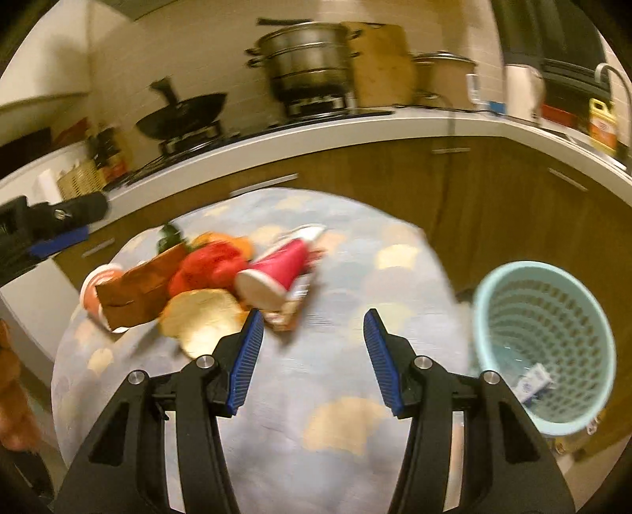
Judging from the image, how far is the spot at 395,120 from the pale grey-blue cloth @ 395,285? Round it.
42 centimetres
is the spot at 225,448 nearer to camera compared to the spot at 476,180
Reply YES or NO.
YES
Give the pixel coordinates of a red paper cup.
277,269
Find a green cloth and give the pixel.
I can't tell, because I don't see any green cloth.
